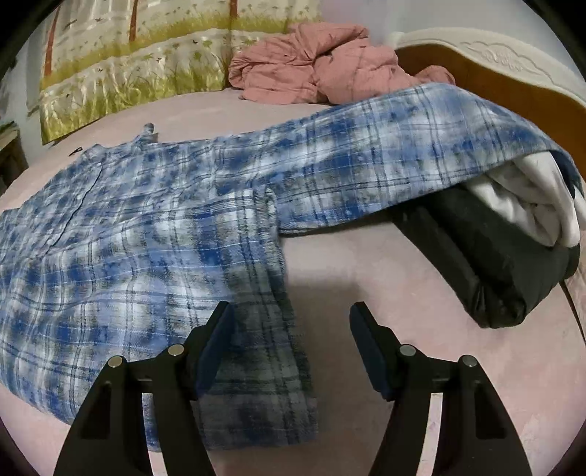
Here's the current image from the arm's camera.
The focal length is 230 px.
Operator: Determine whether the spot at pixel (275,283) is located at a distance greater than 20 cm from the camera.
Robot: No
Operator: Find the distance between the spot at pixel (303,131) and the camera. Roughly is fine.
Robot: About 21 cm from the camera.
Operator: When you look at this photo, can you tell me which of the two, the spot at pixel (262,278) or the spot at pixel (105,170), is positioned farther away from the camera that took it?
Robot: That's the spot at pixel (105,170).
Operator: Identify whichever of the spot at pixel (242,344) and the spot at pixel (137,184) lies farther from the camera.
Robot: That would be the spot at pixel (137,184).
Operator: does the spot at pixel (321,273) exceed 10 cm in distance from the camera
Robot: Yes
